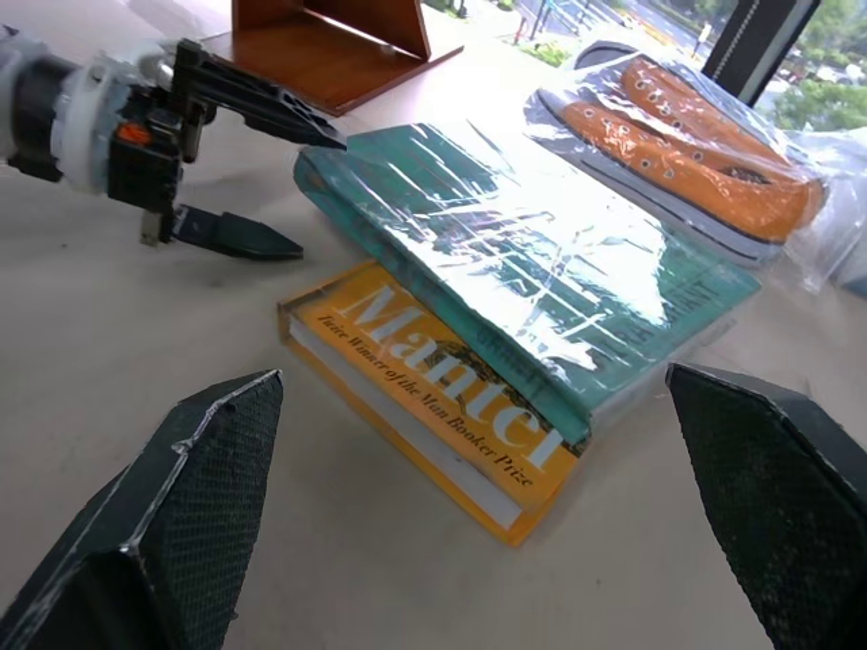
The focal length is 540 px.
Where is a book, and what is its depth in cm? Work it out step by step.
Location: (401, 369)
Edges: (313, 291), (552, 501)
Size in pixels = √((552 - 313)² + (501 - 291)²) = 318 px
Real size ≈ 14.9 cm
Depth = focal length × real size / size in pixels = 540 × 14.9 / 318 = 25.3 cm
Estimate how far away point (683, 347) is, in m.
0.263
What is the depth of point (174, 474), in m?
0.064
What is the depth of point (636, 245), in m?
0.323
